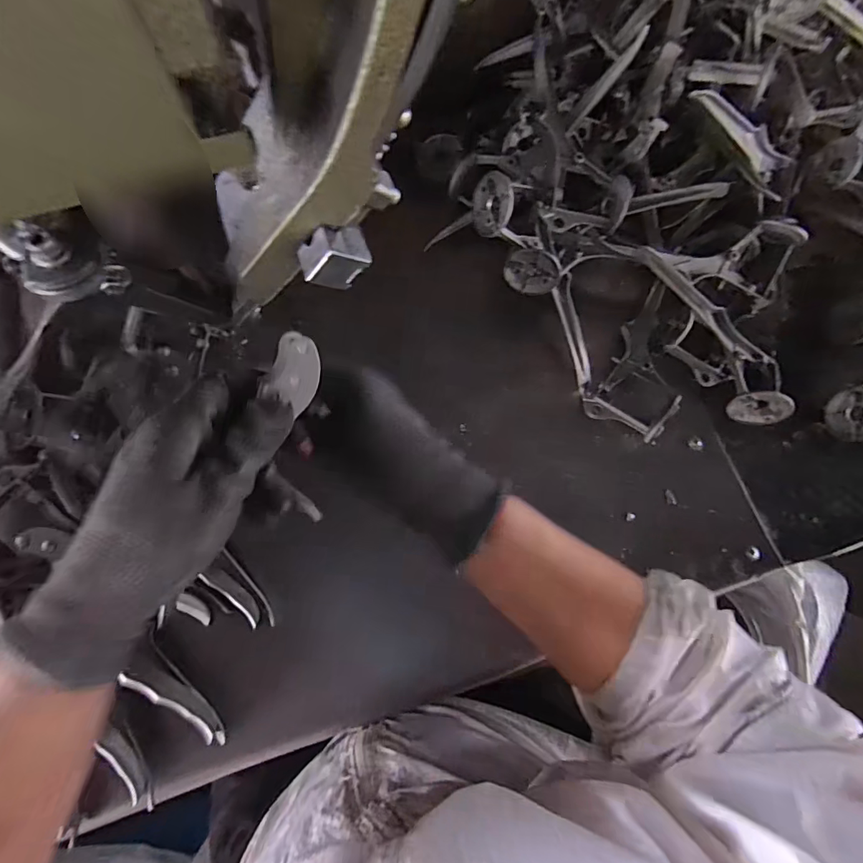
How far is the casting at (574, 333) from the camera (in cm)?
38.1
